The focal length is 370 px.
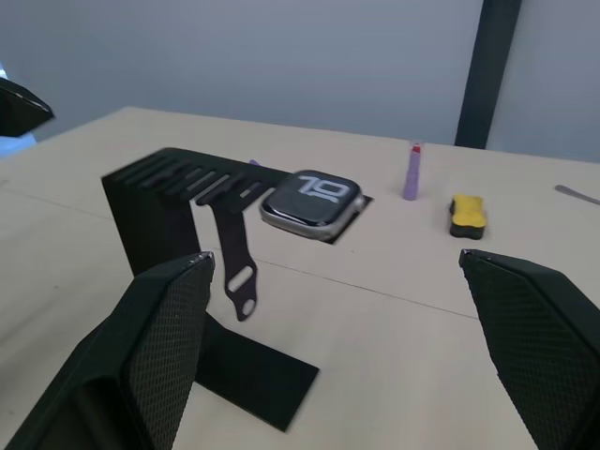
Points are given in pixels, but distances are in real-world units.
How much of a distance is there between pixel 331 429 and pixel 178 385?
0.213 meters

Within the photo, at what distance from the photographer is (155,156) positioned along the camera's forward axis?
0.220 m

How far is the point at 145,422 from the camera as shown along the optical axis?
0.062 metres

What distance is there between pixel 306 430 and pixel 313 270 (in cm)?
16.6

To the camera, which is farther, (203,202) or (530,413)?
(203,202)

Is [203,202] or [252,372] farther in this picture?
[252,372]

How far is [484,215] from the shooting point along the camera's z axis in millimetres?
461

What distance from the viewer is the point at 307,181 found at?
162 mm

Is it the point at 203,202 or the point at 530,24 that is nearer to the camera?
the point at 203,202

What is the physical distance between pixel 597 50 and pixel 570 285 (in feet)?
2.536

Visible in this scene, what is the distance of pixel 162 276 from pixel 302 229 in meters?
0.071

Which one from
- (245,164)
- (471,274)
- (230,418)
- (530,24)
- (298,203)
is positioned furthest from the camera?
(530,24)

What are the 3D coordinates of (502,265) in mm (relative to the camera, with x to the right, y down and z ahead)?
(47, 10, 84)

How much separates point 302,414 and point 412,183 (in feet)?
1.091

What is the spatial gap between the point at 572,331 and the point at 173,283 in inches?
2.93

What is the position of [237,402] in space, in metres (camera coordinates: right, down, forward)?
(-0.044, 0.131, 0.270)

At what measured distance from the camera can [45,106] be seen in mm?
182

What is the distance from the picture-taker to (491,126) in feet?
2.414

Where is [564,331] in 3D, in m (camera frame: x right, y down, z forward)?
(0.047, 0.019, 0.064)

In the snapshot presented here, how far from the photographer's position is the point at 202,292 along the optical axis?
95mm

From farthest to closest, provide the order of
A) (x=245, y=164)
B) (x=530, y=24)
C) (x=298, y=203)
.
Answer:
(x=530, y=24), (x=245, y=164), (x=298, y=203)

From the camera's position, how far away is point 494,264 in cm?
8.7

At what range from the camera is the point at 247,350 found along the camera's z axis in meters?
0.306
